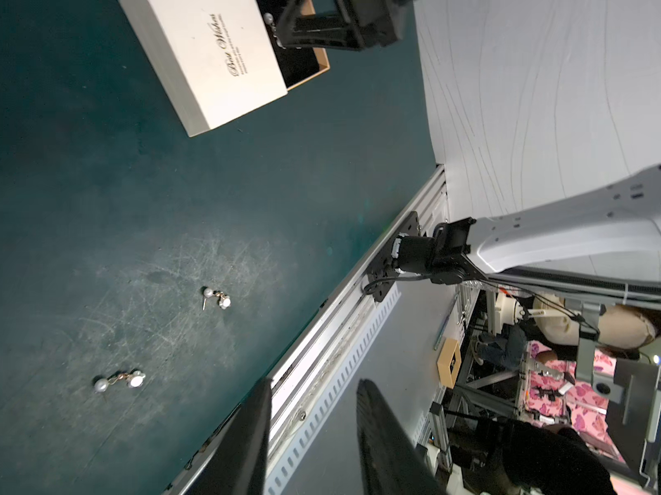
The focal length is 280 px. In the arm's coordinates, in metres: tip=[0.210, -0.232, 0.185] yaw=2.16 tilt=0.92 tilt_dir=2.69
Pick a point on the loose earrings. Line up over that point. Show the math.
Loose earrings: at (217, 297)
Where the gripper would land: (141, 302)
Gap right in the image ≈ 0.062 m
Gap up in the image ≈ -0.008 m
Image right, in the arm's axes = (cos(yaw), sin(yaw)) = (cos(2.16), sin(2.16)) = (-0.556, 0.831)
Image up, in the arm's axes = (-sin(yaw), cos(yaw)) = (-0.831, -0.556)
Move = gap right * image right + gap up * image up = 0.062 * (-0.556, 0.831) + (-0.008) * (-0.831, -0.556) = (-0.028, 0.056) m
Target = tip + move = (0.210, -0.232) + (-0.028, 0.056) = (0.182, -0.176) m
Distance to move = sqrt((-0.028)^2 + 0.056^2) = 0.063 m
Already lined up (within 0.02 m)? 0.063 >= 0.02, so no
